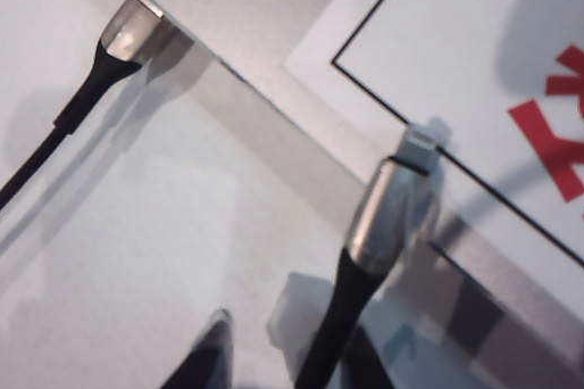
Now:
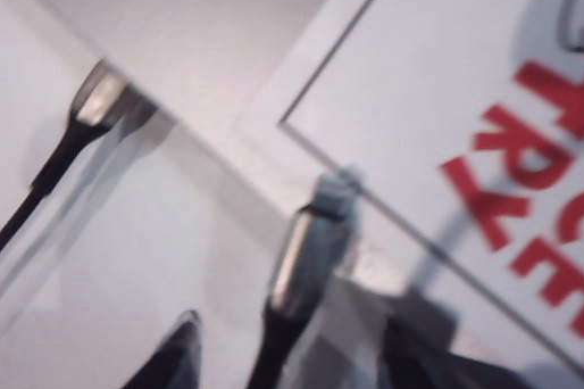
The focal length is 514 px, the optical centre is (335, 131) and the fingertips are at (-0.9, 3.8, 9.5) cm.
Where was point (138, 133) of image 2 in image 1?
[165, 76]
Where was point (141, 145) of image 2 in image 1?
[170, 87]
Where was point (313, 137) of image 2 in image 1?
[367, 79]
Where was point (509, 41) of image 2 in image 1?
out of view
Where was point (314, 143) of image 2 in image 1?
[369, 86]
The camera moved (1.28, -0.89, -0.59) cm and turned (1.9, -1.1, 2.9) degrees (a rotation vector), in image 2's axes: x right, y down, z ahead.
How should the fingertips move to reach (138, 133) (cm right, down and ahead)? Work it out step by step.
In image 1: (165, 76)
Lens distortion: small
Corrected for the turn = (165, 76) rotated by (-1.9, 1.1, -2.9) degrees = (174, 102)
Disparity in x = 174 - 138 = 36 px
Pixels from centre = 174 - 335 = -161 px
Depth = (focal length * move right - pixels from centre * move ahead) / disparity = (514 * 1.28 - (-161) * (-0.59)) / 36 = (657.92 - 94.99) / 36 = 562.93 / 36 = 15.6 cm
Right of the camera = (x - centre x) * depth / focal length = (138 - 335) * 15.6 / 514 = -6.0 cm
Down from the camera = (y - centre y) * depth / focal length = (133 - 131) * 15.6 / 514 = 0.1 cm
Offset = (right, down, depth) - fingertips = (-6.0, 0.1, 15.6) - (-0.9, 3.8, 9.5) = (-5.1, -3.7, 6.1) cm
Between the fingers? no
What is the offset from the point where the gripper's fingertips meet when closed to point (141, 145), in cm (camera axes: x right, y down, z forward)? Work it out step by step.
In image 1: (170, 87)
Lens distortion: small
Corrected for the turn = (170, 87) rotated by (-1.9, 1.1, -2.9) degrees = (180, 112)
Disparity in x = 180 - 141 = 39 px
Pixels from centre = 180 - 335 = -155 px
Depth = (focal length * move right - pixels from centre * move ahead) / disparity = (514 * 1.28 - (-155) * (-0.59)) / 39 = (657.92 - 91.45) / 39 = 566.47 / 39 = 14.5 cm
Right of the camera = (x - centre x) * depth / focal length = (141 - 335) * 14.5 / 514 = -5.5 cm
Down from the camera = (y - centre y) * depth / focal length = (145 - 131) * 14.5 / 514 = 0.4 cm
Offset = (right, down, depth) - fingertips = (-5.5, 0.4, 14.5) - (-0.9, 3.8, 9.5) = (-4.6, -3.4, 5.0) cm
Between the fingers? no
